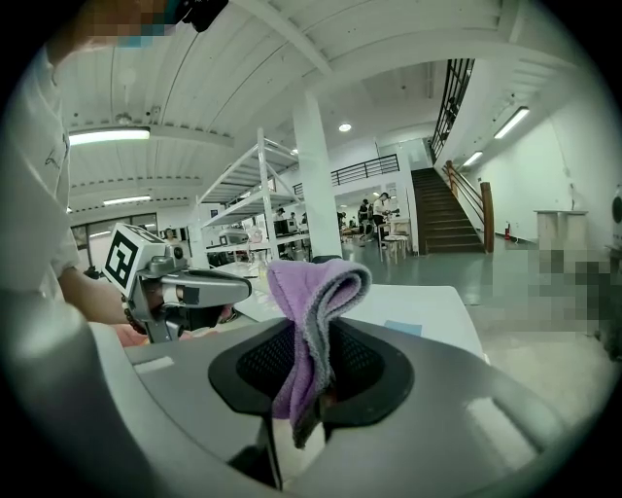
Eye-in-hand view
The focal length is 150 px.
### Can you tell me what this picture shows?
A gripper holds a purple and grey cloth in a large, bright indoor workspace with white shelving, a staircase and people in the background, while another device with a black-and-white marker is visible on the left.

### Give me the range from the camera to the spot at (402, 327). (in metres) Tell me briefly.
0.49 metres.

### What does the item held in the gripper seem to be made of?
Soft, fuzzy fabric

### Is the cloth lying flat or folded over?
The cloth is folded over on itself.

